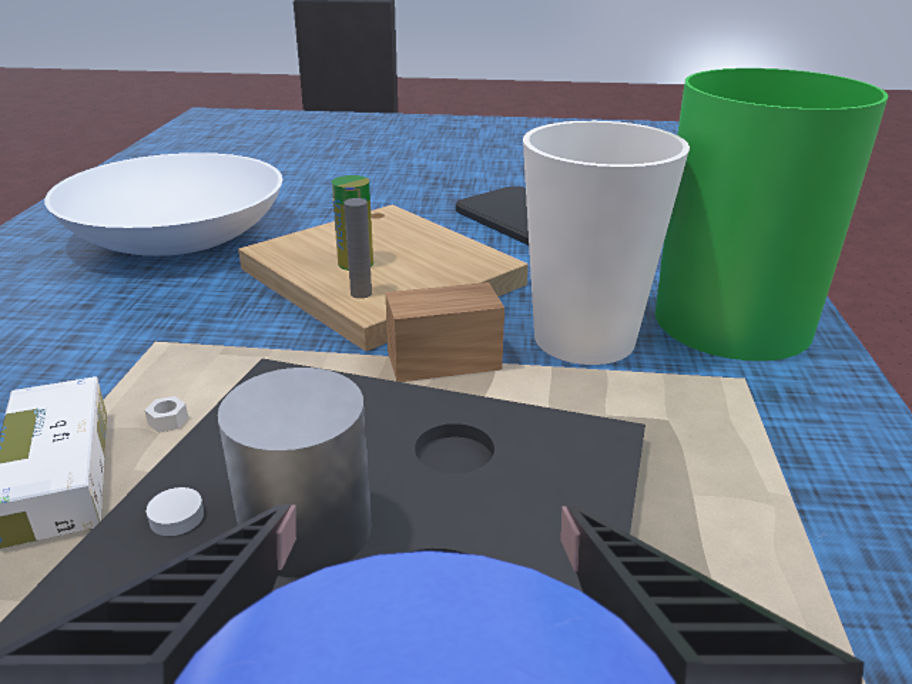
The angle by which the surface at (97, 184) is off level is 58°.
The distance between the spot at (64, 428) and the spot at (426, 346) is 16.9 cm.
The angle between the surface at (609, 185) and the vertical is 6°.
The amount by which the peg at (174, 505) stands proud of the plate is 0.6 cm.
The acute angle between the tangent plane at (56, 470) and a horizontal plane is 0°.
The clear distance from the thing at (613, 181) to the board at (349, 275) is 4.0 cm.
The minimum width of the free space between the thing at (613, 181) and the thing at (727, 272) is 0.6 cm.
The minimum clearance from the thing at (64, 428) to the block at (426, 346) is 14.1 cm.
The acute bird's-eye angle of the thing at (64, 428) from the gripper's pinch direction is 71°.
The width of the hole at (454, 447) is 3.5 cm.
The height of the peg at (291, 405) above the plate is 5.7 cm.
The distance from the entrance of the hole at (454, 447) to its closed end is 0.8 cm.
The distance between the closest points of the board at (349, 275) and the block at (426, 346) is 1.0 cm.
